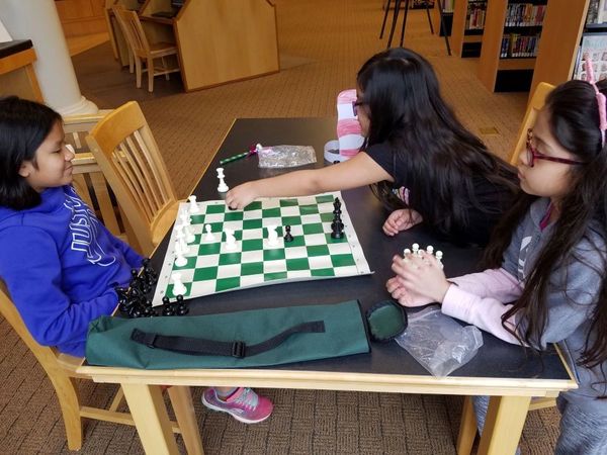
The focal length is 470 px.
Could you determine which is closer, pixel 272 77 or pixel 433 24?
pixel 272 77

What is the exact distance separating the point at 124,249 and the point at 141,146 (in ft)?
1.36

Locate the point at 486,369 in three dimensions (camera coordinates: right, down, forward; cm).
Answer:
(30, 23, 77)

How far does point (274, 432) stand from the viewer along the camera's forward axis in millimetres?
1514

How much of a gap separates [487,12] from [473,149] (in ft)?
13.9

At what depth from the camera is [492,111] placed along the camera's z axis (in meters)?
3.99

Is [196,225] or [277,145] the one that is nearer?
[196,225]

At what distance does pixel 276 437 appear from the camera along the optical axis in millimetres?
1498

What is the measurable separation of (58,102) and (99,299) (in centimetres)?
250

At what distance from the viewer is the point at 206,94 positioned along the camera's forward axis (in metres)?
5.00

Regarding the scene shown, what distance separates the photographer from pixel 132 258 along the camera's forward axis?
59.9 inches

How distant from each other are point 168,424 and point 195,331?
294mm

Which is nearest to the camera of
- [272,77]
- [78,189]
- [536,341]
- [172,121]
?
[536,341]

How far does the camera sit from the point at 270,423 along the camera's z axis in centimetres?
154

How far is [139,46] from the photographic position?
5.08 metres

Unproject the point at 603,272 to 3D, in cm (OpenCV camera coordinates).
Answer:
(48, 7, 75)

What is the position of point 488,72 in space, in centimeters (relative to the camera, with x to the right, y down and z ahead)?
(182, -153, 463)

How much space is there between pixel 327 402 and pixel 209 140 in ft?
9.11

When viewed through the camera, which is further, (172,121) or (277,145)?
(172,121)

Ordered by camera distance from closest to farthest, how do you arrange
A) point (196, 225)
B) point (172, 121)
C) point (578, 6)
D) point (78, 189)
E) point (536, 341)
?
point (536, 341)
point (196, 225)
point (78, 189)
point (578, 6)
point (172, 121)

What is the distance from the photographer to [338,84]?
196 inches

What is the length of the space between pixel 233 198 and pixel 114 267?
405 mm

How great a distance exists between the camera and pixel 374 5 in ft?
31.2
